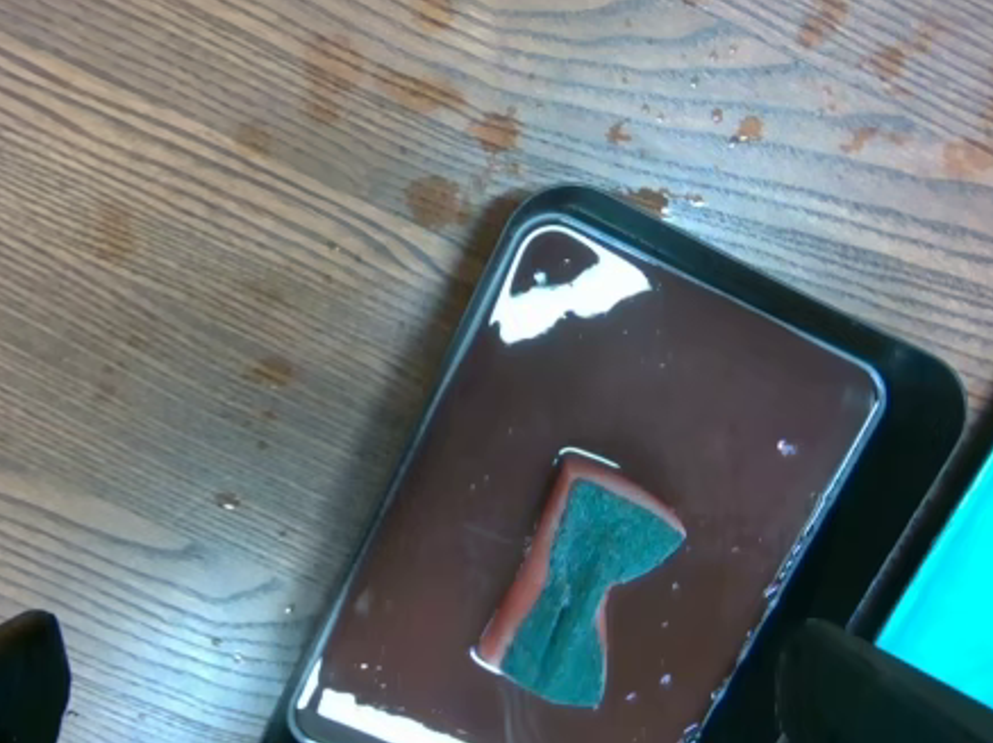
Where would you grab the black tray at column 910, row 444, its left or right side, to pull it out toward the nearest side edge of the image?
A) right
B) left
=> A
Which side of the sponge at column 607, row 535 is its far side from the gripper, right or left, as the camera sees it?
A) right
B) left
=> A
